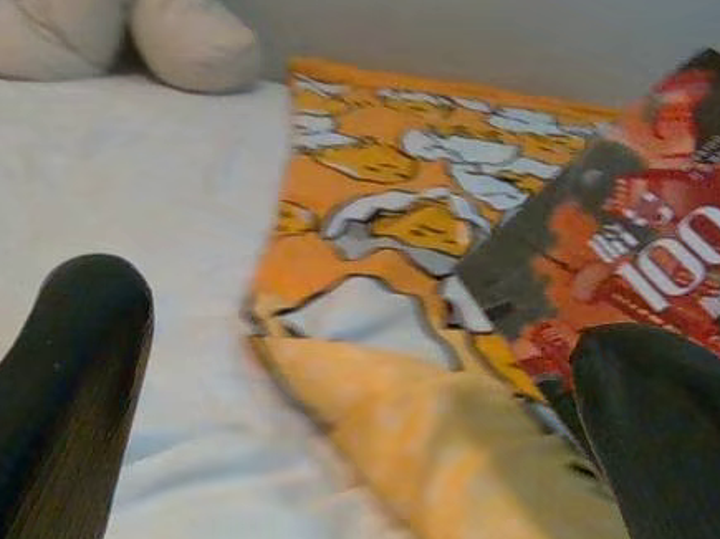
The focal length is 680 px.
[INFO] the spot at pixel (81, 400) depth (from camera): 7.1 centimetres
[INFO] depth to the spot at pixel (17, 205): 58.2 centimetres
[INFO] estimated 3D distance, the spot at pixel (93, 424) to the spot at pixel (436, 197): 67.8 centimetres
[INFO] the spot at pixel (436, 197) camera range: 73.8 centimetres
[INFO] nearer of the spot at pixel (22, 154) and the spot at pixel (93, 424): The spot at pixel (93, 424)
